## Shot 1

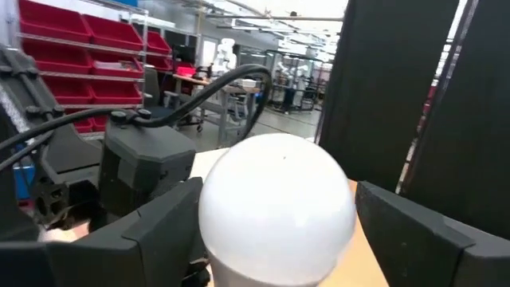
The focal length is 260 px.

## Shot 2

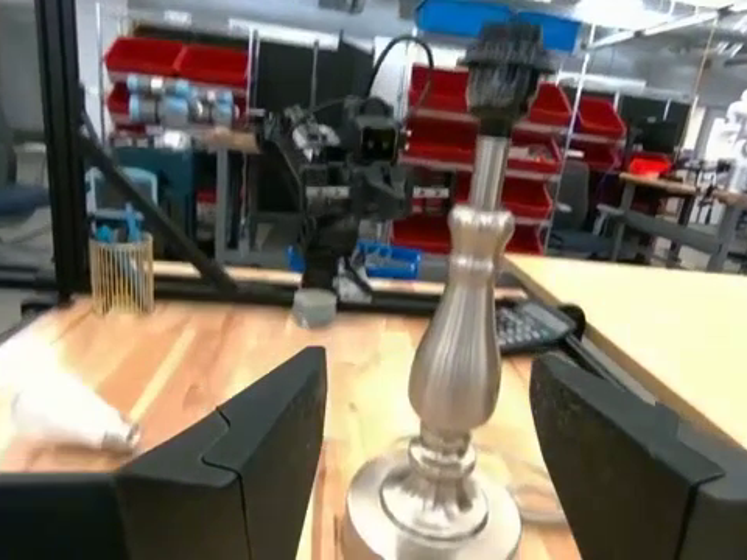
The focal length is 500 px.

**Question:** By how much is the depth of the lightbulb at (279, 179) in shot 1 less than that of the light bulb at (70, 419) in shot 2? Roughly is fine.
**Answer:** 331 mm.

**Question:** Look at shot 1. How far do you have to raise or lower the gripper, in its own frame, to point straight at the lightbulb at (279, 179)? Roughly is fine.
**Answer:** 14 mm up.

